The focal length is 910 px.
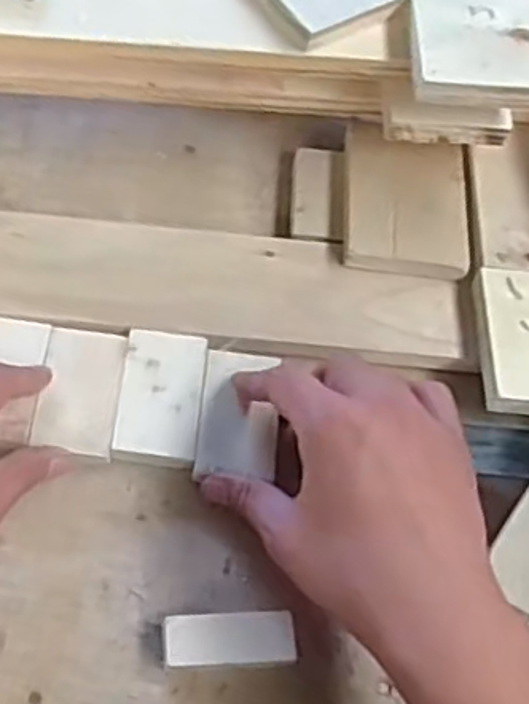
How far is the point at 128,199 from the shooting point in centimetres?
55.1

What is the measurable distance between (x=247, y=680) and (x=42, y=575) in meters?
0.111

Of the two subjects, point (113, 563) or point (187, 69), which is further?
point (187, 69)

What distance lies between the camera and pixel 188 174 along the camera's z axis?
1.876ft

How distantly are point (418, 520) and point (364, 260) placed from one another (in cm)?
20.1

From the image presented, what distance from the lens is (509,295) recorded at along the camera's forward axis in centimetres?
52.3

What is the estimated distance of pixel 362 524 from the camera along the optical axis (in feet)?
1.203

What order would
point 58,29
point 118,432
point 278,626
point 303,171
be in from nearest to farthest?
point 278,626 < point 118,432 < point 58,29 < point 303,171

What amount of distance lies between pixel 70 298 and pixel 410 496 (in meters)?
0.225

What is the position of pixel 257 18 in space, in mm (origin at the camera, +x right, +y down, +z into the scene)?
(-6, -189, 530)

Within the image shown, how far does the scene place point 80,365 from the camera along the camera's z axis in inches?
18.79

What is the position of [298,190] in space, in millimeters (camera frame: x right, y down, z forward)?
(19, -97, 562)

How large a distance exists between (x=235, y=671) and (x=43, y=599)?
3.83 inches

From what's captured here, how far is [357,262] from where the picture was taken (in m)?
0.532

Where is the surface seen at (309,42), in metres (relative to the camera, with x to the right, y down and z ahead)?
(0.024, -0.171, 0.521)

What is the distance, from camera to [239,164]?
58.0cm

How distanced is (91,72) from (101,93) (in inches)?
1.03

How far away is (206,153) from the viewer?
22.88 inches

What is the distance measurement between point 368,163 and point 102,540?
281 millimetres

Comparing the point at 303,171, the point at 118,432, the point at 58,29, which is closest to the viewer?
the point at 118,432

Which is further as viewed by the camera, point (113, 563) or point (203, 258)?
point (203, 258)

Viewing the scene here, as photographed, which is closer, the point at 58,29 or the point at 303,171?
the point at 58,29

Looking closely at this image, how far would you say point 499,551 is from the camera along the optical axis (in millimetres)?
456
